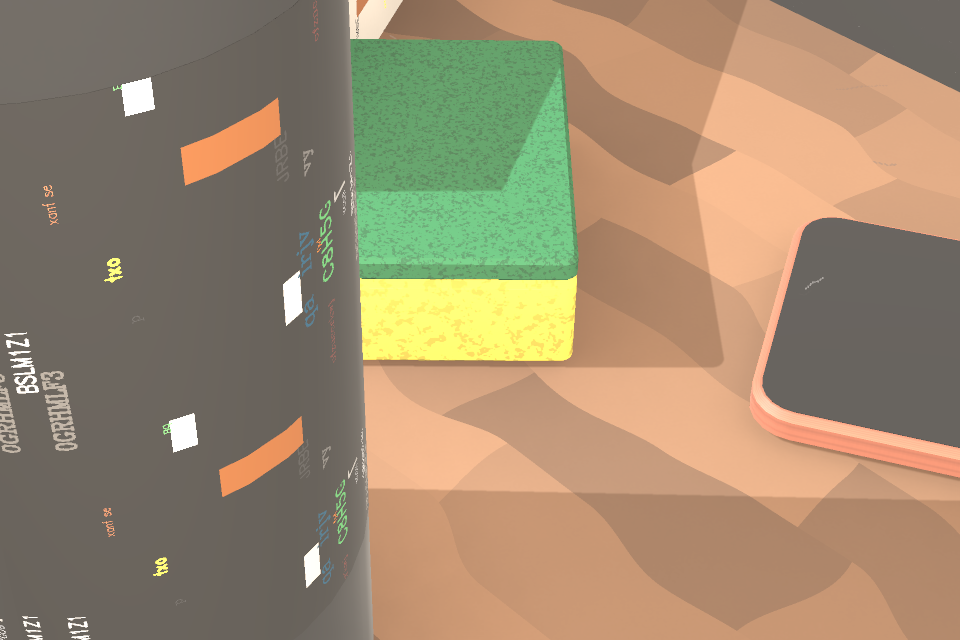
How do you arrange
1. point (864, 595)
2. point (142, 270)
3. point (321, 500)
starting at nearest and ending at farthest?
point (142, 270) < point (321, 500) < point (864, 595)

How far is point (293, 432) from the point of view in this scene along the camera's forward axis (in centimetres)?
26.0

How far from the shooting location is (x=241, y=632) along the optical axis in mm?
277

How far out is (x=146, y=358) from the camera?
0.232 meters

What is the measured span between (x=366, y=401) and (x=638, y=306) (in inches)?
2.81

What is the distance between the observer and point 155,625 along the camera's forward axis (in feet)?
0.872

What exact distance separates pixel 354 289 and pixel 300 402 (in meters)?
0.021

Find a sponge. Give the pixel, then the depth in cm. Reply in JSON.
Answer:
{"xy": [464, 200], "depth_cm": 39.4}

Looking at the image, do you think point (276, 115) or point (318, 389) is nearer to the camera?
point (276, 115)

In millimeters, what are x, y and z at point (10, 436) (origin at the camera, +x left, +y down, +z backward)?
(63, 16, -236)

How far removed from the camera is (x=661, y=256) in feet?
1.408

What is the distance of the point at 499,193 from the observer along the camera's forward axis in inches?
15.60

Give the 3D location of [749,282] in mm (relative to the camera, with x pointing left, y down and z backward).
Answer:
(-65, -9, -422)

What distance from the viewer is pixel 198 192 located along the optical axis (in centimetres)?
22.0

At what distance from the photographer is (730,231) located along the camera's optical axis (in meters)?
0.437

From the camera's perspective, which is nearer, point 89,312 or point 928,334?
point 89,312

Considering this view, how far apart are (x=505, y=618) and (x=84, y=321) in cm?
14.3

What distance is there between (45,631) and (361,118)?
18.6 centimetres
